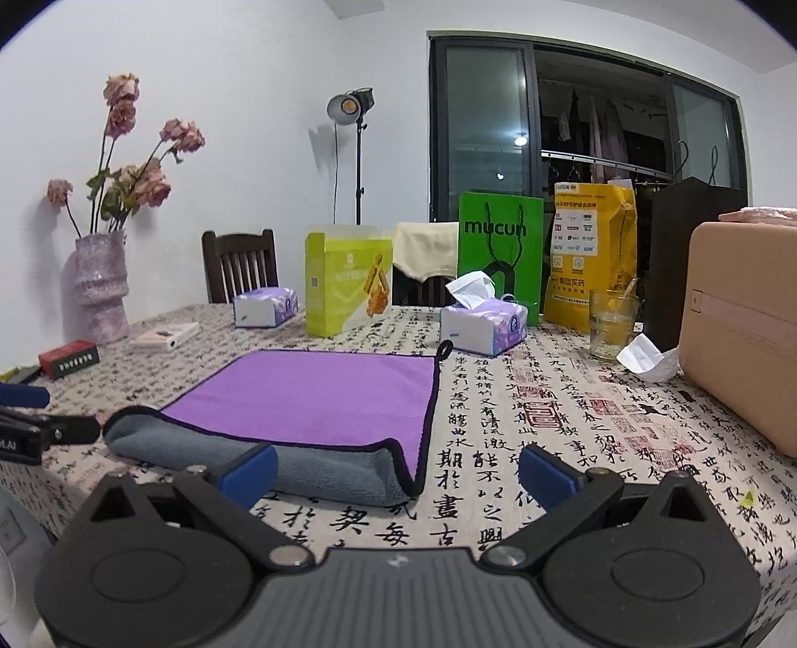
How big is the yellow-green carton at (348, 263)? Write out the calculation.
True span ≈ 19.2 cm
Opposite edges: (348, 226), (348, 329)
Apparent span = 329 − 226 = 103 px
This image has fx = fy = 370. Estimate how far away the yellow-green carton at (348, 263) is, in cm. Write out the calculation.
Distance = focal length × true span / apparent span = 370 × 19.2 / 103 = 69.0 cm
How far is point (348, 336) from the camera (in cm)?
64.4
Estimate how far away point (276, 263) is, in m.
1.538
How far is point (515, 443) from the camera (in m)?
0.306
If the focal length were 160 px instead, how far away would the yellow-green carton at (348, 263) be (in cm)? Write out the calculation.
Distance = focal length × true span / apparent span = 160 × 19.2 / 103 = 29.8 cm
